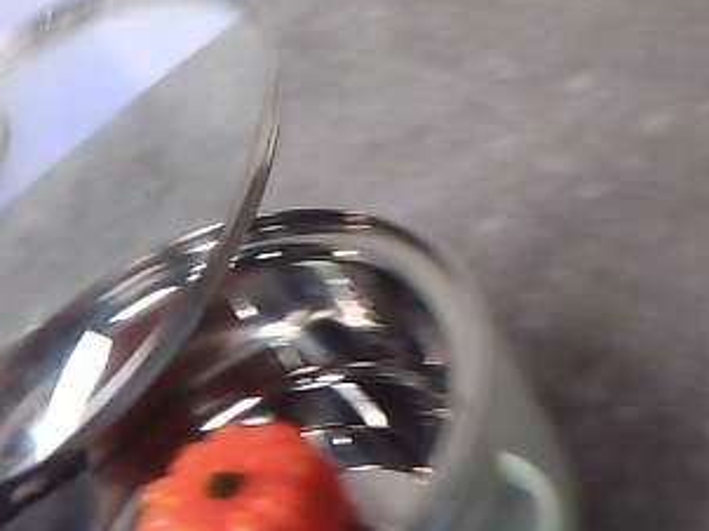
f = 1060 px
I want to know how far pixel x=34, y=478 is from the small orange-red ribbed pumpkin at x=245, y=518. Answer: Measured point to point, pixel x=34, y=478 and the small orange-red ribbed pumpkin at x=245, y=518 are 11.5 inches apart.
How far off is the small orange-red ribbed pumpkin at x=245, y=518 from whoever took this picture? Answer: Relative to the camera, the small orange-red ribbed pumpkin at x=245, y=518 sits at a depth of 15.8 inches.
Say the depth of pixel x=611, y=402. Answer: Relative to the camera, pixel x=611, y=402 sits at a depth of 19.7 inches.
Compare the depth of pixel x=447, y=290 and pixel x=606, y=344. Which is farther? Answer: Of pixel x=447, y=290 and pixel x=606, y=344, the one farther from the camera is pixel x=606, y=344.
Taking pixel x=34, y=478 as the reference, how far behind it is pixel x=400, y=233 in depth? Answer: Behind pixel x=34, y=478, at a greater camera distance, sits pixel x=400, y=233, by 12.7 inches.
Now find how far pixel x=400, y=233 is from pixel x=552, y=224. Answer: Straight-line distance, pixel x=552, y=224 to pixel x=400, y=233: 7.8 inches.
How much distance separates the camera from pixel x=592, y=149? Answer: In camera coordinates, pixel x=592, y=149 has a depth of 25.5 inches.
